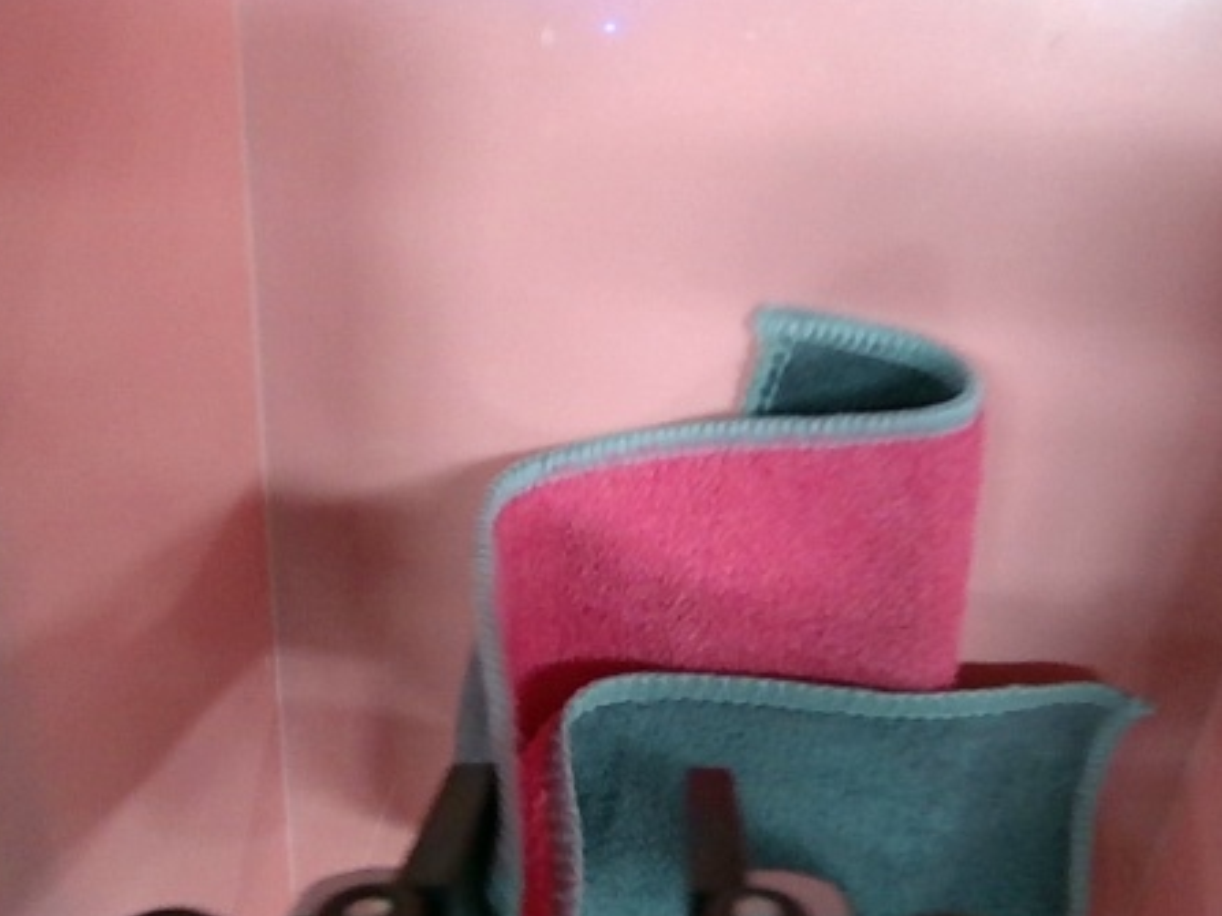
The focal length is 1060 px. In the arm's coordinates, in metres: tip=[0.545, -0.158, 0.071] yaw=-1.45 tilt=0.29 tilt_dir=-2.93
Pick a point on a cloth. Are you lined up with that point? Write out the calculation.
Cloth: at (742, 608)
Going straight down, the gripper lands at: (601, 641)
Error right in the picture ≈ 0.028 m
Error up in the picture ≈ 0.006 m
Picture right, in the arm's axes = (cos(yaw), sin(yaw)) = (cos(-1.45), sin(-1.45)) = (0.121, -0.993)
Picture up, in the arm's axes = (-sin(yaw), cos(yaw)) = (0.993, 0.121)
Move = error right × picture right + error up × picture up = 0.028 × (0.121, -0.993) + 0.006 × (0.993, 0.121) = (0.009, -0.027) m
Goal = tip + move = (0.545, -0.158) + (0.009, -0.027) = (0.554, -0.185) m
Length of the move = √(0.009² + (-0.027)²) = 0.028 m
Lined up (within 0.02 m)? 0.028 ≥ 0.02, so no
